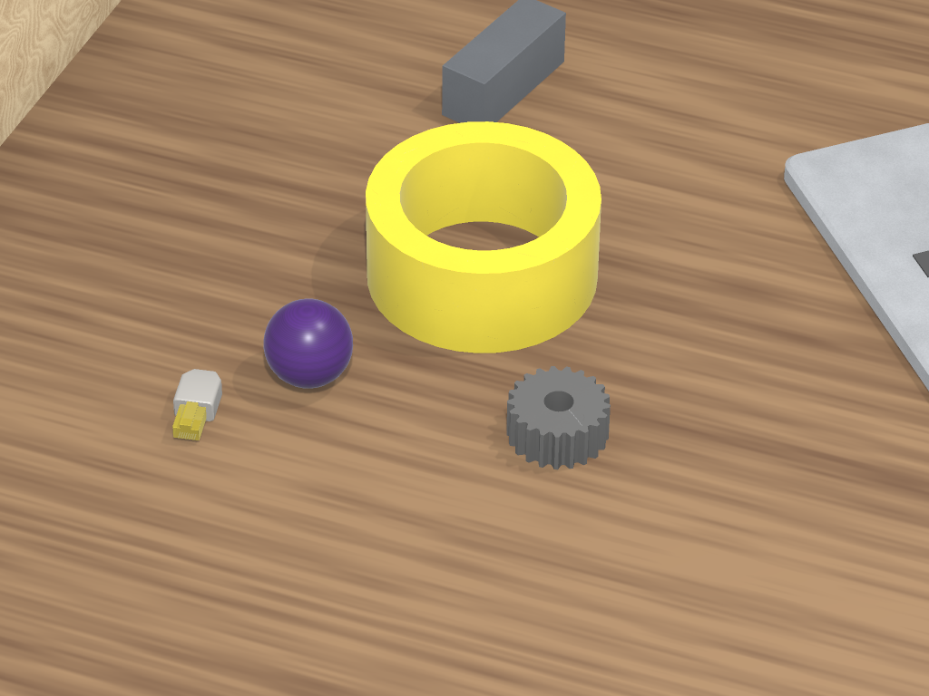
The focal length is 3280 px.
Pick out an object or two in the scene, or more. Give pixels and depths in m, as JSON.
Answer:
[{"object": "block", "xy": [503, 62], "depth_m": 1.587}, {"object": "plug", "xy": [196, 402], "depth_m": 1.440}]

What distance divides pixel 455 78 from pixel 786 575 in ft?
1.097

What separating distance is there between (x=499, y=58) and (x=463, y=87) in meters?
0.023

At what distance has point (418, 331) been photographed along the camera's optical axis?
4.868 ft

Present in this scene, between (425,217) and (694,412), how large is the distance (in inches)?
6.66

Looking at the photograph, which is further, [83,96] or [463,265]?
[83,96]

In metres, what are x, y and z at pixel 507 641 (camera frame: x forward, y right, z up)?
(1.353, 0.018, -0.121)

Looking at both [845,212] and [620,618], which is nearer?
[620,618]

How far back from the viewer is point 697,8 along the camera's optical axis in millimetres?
1672

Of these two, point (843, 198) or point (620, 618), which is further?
point (843, 198)

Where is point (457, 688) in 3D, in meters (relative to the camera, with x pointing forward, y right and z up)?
(1.334, -0.003, -0.139)

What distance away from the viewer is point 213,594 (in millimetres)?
1371

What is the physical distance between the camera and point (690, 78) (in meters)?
1.630

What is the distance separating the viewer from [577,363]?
1477mm

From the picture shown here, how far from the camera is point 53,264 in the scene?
1.524 metres

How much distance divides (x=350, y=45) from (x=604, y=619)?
405 millimetres

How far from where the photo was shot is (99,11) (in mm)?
1652

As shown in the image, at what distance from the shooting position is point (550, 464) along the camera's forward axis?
1.429 metres
